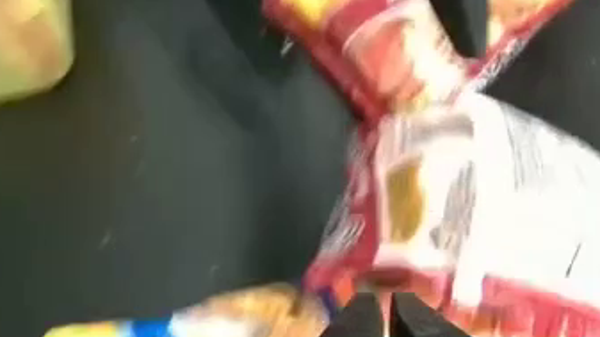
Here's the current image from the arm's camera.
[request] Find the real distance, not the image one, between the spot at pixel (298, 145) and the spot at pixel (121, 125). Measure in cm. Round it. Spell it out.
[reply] Nine centimetres
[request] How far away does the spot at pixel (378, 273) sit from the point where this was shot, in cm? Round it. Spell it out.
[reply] Fifteen centimetres
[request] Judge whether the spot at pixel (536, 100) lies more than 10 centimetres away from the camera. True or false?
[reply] True
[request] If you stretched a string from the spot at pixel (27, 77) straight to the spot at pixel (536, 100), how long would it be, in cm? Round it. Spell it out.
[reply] Twenty-five centimetres
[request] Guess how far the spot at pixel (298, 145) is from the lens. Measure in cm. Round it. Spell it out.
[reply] Twenty-eight centimetres
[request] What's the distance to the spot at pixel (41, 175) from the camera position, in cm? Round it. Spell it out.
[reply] Twenty-nine centimetres
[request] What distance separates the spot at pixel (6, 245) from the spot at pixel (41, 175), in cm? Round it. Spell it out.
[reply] Four centimetres
